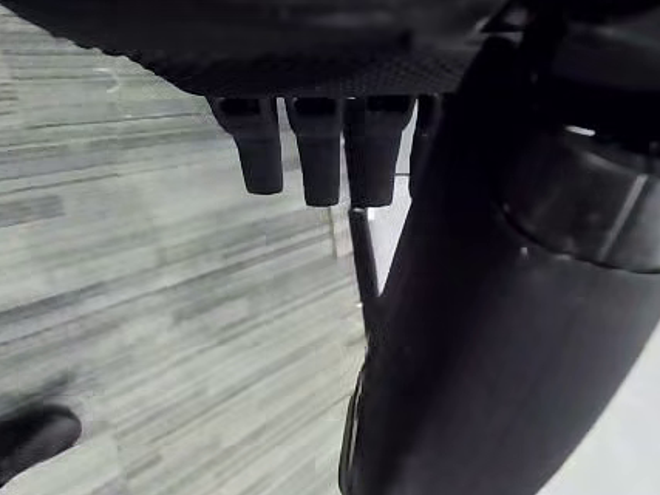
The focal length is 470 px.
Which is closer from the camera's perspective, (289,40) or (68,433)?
(289,40)

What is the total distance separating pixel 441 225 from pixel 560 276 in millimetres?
16

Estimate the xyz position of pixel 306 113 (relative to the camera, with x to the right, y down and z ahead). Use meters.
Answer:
(-0.007, -0.040, 0.141)

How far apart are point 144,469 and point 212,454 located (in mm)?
122

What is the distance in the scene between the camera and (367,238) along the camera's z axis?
1.11m

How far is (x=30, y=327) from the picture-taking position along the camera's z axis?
689 mm

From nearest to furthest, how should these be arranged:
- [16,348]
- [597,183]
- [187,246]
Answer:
1. [597,183]
2. [16,348]
3. [187,246]

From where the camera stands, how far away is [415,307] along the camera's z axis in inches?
2.65

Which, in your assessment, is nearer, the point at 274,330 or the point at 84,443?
the point at 84,443

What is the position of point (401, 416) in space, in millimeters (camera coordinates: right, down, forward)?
(11, 26, 72)

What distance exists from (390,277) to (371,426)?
2.5 cm

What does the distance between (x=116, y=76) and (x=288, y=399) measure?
2.214 ft

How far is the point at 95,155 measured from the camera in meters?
0.72

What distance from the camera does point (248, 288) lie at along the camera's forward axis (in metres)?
0.92

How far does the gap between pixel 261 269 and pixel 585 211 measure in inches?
35.50

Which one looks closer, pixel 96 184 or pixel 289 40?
pixel 289 40

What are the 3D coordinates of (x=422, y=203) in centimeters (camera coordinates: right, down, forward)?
(1.3, -0.6, 6.6)

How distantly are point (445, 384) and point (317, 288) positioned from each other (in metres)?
0.98

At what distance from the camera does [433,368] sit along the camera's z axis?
67mm

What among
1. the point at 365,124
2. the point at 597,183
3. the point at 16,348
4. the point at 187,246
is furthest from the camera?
the point at 187,246

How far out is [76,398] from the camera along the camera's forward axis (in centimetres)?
73.5

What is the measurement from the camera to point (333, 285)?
1.08 m

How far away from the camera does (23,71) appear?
0.66 meters
